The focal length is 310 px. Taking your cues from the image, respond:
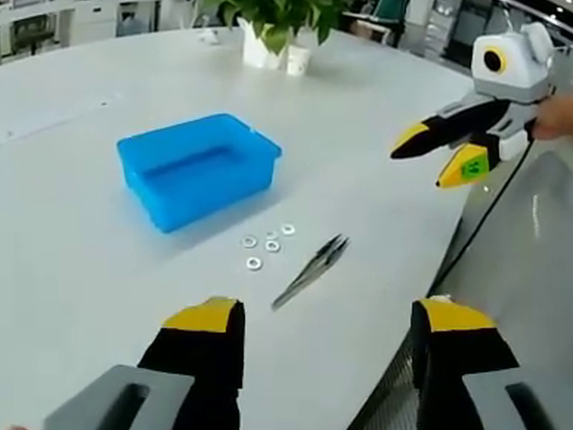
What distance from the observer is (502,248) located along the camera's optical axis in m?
0.291

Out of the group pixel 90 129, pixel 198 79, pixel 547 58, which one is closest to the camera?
pixel 547 58

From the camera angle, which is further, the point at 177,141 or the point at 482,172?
the point at 177,141

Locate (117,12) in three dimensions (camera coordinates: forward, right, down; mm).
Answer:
(2002, -1557, -1645)

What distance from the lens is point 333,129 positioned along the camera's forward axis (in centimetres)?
55.0

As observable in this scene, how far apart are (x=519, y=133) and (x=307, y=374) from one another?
27.0 centimetres

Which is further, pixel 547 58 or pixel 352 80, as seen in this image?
pixel 352 80

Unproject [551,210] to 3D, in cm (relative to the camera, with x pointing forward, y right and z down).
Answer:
(24.4, 27.8, 0.8)

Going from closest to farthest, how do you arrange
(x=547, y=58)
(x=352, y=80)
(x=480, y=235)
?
(x=547, y=58) → (x=480, y=235) → (x=352, y=80)

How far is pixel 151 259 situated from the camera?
27.7 centimetres

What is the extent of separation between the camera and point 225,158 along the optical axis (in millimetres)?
416

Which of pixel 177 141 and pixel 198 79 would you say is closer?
pixel 177 141

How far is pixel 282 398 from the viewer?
20.2 centimetres

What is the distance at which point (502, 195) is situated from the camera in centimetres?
35.2

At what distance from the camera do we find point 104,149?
1.270 feet

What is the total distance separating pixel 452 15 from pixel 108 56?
599.6cm

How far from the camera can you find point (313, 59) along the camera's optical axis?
3.122 feet

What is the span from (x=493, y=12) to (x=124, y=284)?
248.75 inches

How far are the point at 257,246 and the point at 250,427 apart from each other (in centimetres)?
17.8

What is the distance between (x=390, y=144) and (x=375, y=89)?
1.137 feet

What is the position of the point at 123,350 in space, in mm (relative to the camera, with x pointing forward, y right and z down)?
(205, -129, 110)

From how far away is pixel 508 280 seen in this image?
25.2cm

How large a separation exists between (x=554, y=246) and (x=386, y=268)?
17.8 cm
